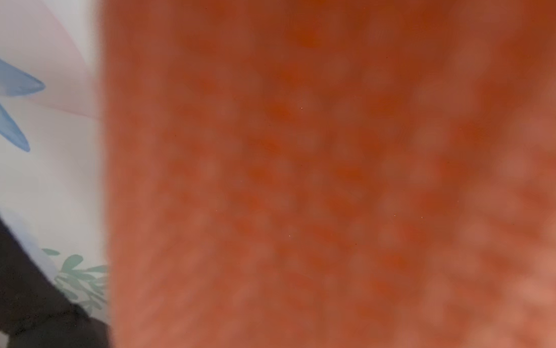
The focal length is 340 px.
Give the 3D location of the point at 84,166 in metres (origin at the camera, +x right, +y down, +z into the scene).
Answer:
(-0.138, -0.005, 0.230)

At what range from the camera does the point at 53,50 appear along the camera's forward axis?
189 mm

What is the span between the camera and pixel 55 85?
0.199 m

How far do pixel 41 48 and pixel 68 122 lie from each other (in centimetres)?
4.2

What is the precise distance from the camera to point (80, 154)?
0.738ft

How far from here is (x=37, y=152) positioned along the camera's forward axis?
216 millimetres

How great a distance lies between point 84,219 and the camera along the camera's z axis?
0.253m

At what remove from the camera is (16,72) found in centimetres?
18.9

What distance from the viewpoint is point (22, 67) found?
18.9 cm

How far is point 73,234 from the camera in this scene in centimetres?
25.8

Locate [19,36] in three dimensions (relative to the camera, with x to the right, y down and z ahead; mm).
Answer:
(-141, -69, 182)

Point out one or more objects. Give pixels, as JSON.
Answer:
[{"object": "pink strap", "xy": [393, 231]}]
